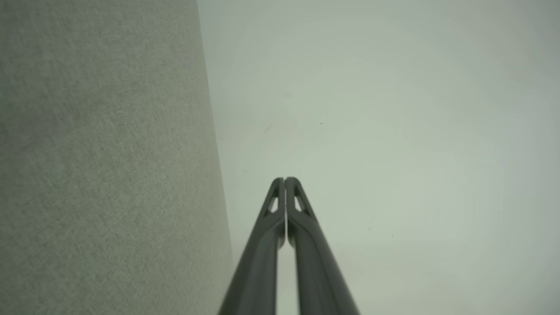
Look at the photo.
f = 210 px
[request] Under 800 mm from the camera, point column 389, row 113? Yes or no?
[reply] yes
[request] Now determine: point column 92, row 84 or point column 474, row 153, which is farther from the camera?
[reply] point column 474, row 153
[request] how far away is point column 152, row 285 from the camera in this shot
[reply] approximately 189 mm
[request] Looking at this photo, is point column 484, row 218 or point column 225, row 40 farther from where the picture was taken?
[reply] point column 484, row 218
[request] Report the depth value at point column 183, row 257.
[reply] approximately 248 mm
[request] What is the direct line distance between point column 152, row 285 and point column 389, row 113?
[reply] approximately 698 mm
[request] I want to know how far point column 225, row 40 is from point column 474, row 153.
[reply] approximately 829 mm
